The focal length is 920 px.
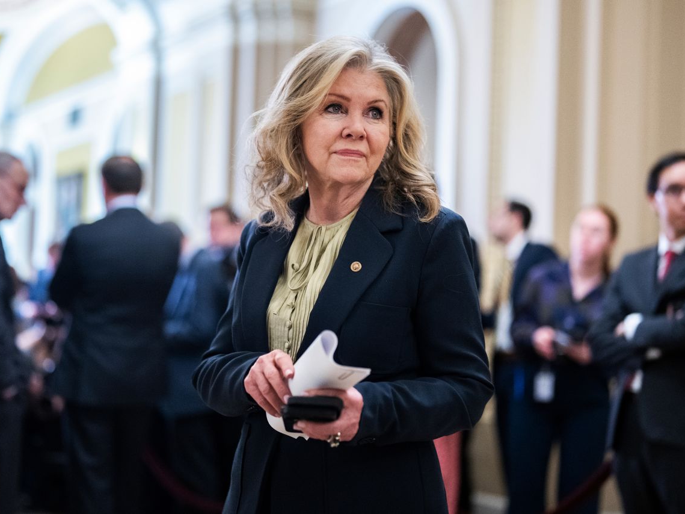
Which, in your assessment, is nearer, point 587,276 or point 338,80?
point 338,80

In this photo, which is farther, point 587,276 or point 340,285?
point 587,276

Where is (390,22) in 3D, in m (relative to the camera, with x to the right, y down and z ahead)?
(0.41, -2.00, 7.83)

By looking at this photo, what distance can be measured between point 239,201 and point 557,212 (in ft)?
13.2

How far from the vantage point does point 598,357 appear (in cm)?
364

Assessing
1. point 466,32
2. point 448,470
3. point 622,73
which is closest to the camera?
point 448,470

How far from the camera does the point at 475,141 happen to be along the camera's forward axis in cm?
650

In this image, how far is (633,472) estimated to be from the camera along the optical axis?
3.47 meters

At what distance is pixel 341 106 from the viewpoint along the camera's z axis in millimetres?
1784

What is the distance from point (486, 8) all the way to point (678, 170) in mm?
3295

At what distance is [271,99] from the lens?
188 cm

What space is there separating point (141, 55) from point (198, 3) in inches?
54.7

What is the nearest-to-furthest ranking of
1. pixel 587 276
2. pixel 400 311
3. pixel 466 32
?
pixel 400 311 → pixel 587 276 → pixel 466 32

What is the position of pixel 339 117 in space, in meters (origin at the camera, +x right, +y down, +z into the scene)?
(-0.01, -0.27, 1.78)

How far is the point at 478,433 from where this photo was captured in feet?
19.6

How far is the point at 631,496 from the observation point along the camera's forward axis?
346cm

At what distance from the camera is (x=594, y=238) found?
438 cm

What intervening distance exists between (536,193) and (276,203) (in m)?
4.09

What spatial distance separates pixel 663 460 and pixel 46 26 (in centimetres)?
1397

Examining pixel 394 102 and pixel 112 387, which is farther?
pixel 112 387

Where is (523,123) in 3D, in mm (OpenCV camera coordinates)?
(1190, -876, 6037)

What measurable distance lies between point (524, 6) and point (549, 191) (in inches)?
54.5

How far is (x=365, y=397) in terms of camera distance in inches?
60.8
